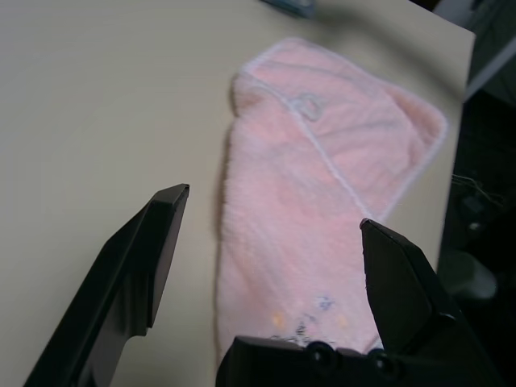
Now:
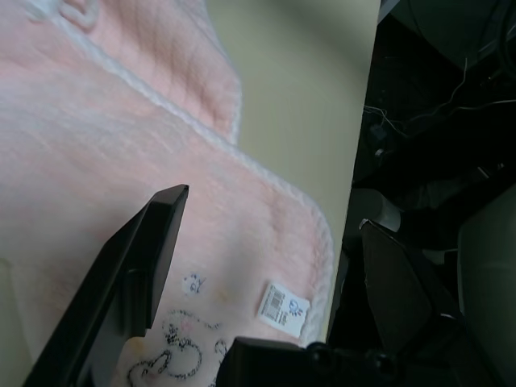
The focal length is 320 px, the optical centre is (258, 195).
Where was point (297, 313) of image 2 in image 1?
hidden
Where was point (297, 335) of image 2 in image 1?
hidden
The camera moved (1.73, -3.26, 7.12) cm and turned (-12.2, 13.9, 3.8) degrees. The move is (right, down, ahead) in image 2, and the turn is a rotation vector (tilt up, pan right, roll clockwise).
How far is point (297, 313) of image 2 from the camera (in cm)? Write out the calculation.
Match in image 1: hidden, so can't triangulate
Estimated depth: about 18.2 cm
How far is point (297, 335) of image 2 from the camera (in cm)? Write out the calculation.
Match in image 1: hidden, so can't triangulate
Estimated depth: about 17.7 cm
